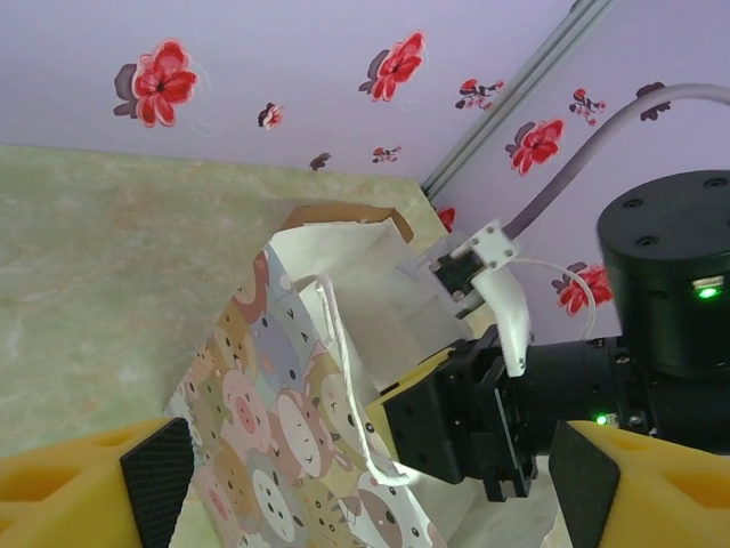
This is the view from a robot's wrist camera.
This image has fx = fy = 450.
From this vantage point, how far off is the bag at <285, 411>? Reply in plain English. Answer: The distance from the camera to the bag at <285, 411> comes out to 271 millimetres.
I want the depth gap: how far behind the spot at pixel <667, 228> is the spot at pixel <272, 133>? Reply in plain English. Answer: The extra depth of the spot at pixel <272, 133> over the spot at pixel <667, 228> is 520 millimetres.
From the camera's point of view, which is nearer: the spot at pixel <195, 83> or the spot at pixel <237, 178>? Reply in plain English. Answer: Of the spot at pixel <195, 83> and the spot at pixel <237, 178>, the lower depth value goes to the spot at pixel <195, 83>.
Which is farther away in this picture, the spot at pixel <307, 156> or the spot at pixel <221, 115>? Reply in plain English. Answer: Of the spot at pixel <307, 156> and the spot at pixel <221, 115>, the one sitting further away is the spot at pixel <307, 156>.
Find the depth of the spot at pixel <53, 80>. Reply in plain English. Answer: As far as I can tell, the spot at pixel <53, 80> is 473 millimetres from the camera.
